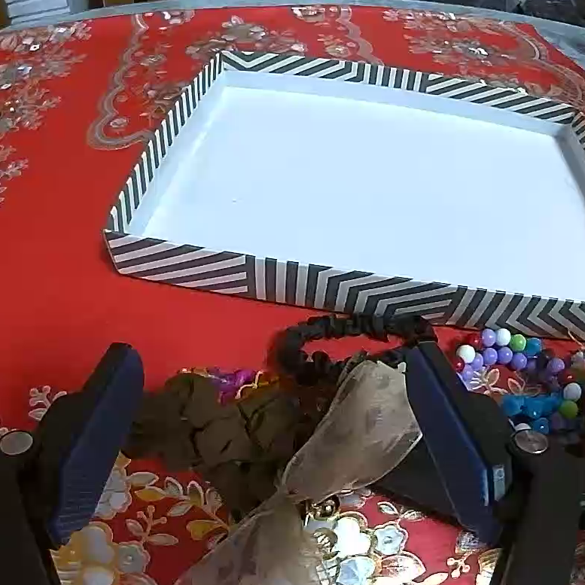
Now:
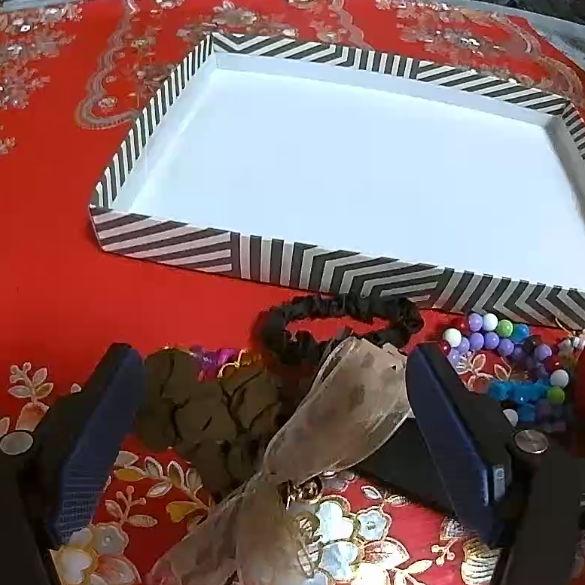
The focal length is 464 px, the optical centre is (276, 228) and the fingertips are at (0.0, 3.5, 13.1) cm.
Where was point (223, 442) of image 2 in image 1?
[242, 462]
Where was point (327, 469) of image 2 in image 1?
[344, 487]
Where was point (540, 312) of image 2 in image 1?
[552, 326]
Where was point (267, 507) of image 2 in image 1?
[286, 524]
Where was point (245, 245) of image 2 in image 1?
[261, 267]
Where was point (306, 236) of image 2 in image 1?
[319, 258]
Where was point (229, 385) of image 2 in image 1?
[247, 407]
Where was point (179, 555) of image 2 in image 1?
[200, 572]
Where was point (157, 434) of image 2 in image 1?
[178, 455]
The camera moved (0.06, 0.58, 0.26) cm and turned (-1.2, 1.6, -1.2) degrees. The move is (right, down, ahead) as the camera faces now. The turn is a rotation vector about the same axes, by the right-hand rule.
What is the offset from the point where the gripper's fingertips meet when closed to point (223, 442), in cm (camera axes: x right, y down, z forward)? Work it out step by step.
Match in image 1: (242, 462)
Lens distortion: too large to triangulate
Estimated depth ≈ 15.9 cm
Right of the camera ≈ -2.0 cm
Down from the camera ≈ 8.0 cm
Offset = (right, down, depth) − fingertips = (-2.0, 8.0, 15.9) − (0.0, 3.5, 13.1) = (-2.0, 4.5, 2.8) cm
Between the fingers? no
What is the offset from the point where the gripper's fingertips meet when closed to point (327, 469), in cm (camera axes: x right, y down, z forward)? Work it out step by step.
Match in image 1: (344, 487)
Lens distortion: too large to triangulate
Estimated depth ≈ 14.3 cm
Right of the camera ≈ 1.7 cm
Down from the camera ≈ 8.2 cm
Offset = (right, down, depth) − fingertips = (1.7, 8.2, 14.3) − (0.0, 3.5, 13.1) = (1.7, 4.7, 1.2) cm
Between the fingers? no
